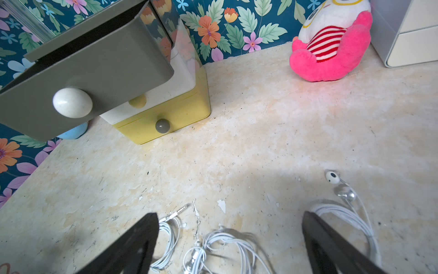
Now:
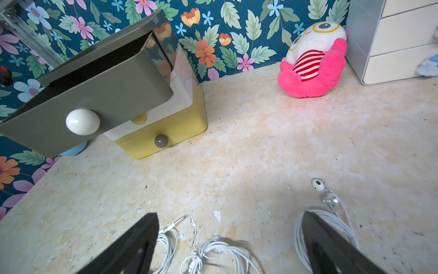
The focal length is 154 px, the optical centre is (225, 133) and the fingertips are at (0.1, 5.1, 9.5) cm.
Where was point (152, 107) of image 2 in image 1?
[151, 87]
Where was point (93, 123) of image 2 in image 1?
[85, 105]
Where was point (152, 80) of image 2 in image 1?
[150, 56]
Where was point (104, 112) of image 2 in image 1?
[97, 93]
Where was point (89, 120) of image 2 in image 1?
[79, 101]
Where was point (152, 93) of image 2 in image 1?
[150, 71]
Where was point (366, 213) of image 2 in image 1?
[385, 209]
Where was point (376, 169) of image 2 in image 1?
[398, 162]
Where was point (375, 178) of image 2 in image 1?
[397, 172]
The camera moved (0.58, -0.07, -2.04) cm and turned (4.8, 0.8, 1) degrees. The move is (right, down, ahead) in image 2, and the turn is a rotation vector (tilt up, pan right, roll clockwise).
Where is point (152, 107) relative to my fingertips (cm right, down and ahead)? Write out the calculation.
In image 1: (151, 87)
Lens distortion: small
Corrected for the turn = (151, 87) rotated by (-4.8, -0.8, -1) degrees = (149, 102)
Disparity in y = 102 - 107 = -5 px, too small to triangulate
Depth ~ 20.2 cm
Right of the camera ~ -9.7 cm
Down from the camera ~ -3.3 cm
From the fingertips = (right, down, depth) - fingertips = (-9.7, -3.3, 20.2) - (0.1, 5.1, 9.5) = (-9.8, -8.4, 10.7) cm
Would closing now pinch that exact spot? no
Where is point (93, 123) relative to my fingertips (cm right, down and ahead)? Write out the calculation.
In image 1: (85, 105)
Lens distortion: small
Corrected for the turn = (85, 105) rotated by (-4.8, -0.8, -1) degrees = (82, 120)
Disparity in x = 82 - 93 = -11 px
Pixels from centre = 82 - 225 = -143 px
Depth = (focal length * move right - pixels from centre * move ahead) / disparity = (154 * 0.58 - (-143) * (-2.04)) / (-11) = (89.32 - 291.72) / (-11) = -202.4 / (-11) = 18.4 cm
Right of the camera ~ -15.9 cm
Down from the camera ~ -1.1 cm
From the fingertips = (right, down, depth) - fingertips = (-15.9, -1.1, 18.4) - (0.1, 5.1, 9.5) = (-16.0, -6.2, 8.9) cm
Would closing now pinch that exact spot? no
